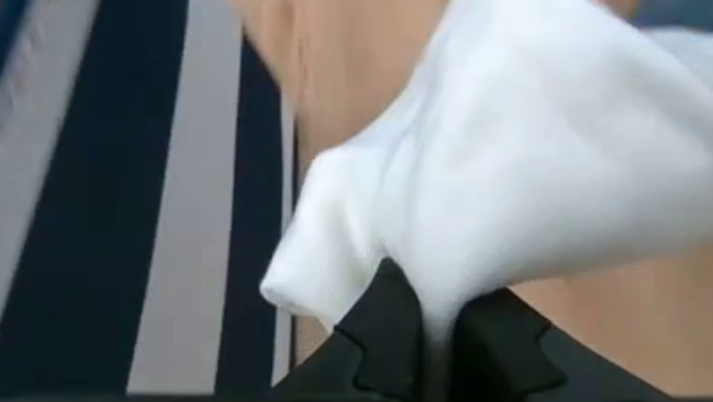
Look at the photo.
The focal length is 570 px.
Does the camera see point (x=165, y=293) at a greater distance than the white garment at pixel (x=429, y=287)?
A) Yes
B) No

A

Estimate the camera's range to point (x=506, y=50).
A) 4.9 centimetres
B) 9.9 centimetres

B

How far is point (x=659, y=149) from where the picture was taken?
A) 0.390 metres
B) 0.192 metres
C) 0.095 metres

C

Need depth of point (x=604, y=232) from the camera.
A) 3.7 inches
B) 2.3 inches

A

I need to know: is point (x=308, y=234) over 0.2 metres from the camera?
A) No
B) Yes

A

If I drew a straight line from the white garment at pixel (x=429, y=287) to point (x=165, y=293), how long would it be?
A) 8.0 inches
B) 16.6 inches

A

